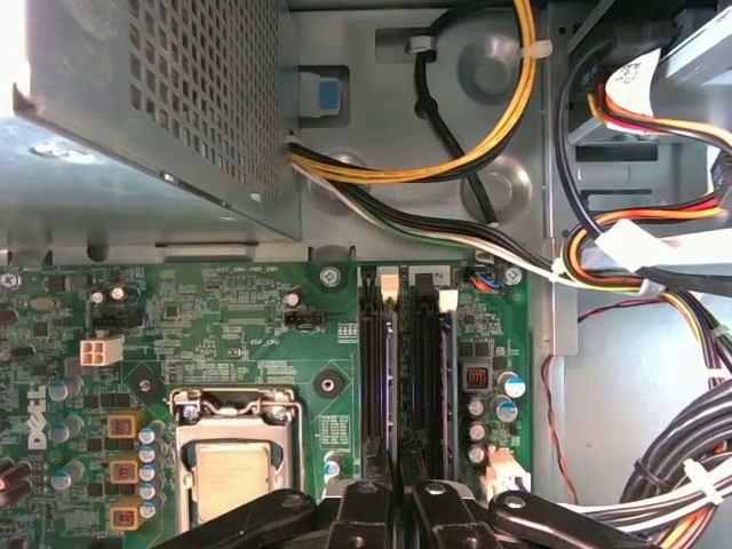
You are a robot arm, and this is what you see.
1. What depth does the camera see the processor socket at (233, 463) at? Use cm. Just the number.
18
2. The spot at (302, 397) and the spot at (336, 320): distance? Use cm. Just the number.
3
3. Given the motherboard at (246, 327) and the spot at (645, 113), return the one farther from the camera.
motherboard at (246, 327)
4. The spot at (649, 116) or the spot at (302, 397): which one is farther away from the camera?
spot at (302, 397)
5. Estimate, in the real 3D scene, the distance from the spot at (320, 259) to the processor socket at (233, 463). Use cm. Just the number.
9
